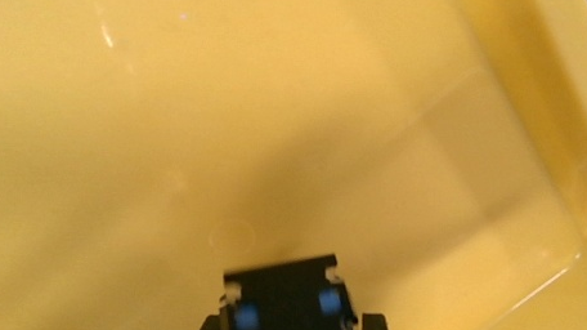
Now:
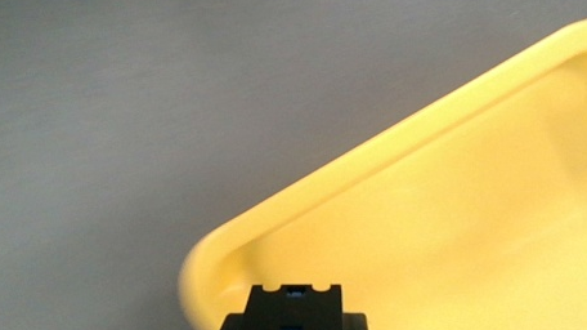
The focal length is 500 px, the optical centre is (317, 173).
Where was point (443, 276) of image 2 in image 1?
out of view
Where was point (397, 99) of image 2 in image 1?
out of view
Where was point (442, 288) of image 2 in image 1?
out of view
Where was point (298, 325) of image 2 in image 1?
moved
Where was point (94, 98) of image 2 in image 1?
out of view
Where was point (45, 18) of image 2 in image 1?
out of view
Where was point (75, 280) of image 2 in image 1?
out of view
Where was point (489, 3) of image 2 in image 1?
out of view
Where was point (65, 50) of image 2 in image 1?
out of view
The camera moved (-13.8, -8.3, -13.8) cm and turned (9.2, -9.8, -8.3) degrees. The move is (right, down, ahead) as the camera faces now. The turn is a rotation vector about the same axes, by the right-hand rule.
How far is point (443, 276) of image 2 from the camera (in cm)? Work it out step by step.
In image 1: out of view, so can't triangulate
Estimated depth ≈ 29.6 cm
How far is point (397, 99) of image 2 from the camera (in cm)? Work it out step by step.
In image 1: out of view, so can't triangulate
Estimated depth ≈ 27.2 cm
